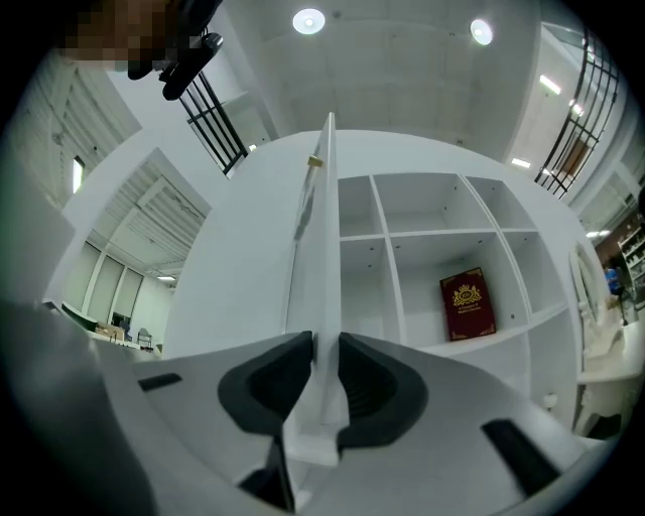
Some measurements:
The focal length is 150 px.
### How far away does point (208, 302) sit from the point where this was shot? Give it in millimetres.
756

### Depth of point (439, 291) from the viewer? Give it in millimetres.
521

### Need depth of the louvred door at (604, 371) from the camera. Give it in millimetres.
No louvred door visible

### Next: the white open-shelved cabinet at (423, 233) or point (361, 295), which is closer to the camera?
white open-shelved cabinet at (423, 233)

